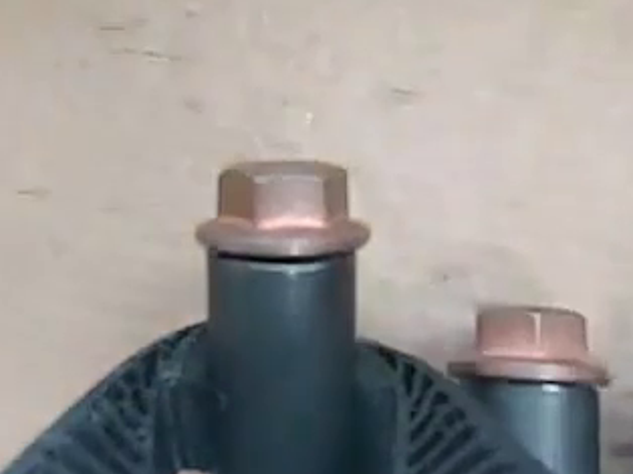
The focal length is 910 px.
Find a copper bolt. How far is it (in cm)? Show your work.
Location: (283, 210)
Endpoints: (282, 162), (282, 257)
Size in the image = 257 − 162 = 95 px
Physical size ≈ 1.2 cm
Depth = focal length × physical size ÷ size in the image = 910 × 1.2 ÷ 95 = 11.5 cm
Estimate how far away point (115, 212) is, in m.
0.162
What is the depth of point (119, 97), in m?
0.170
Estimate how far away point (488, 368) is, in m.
0.126
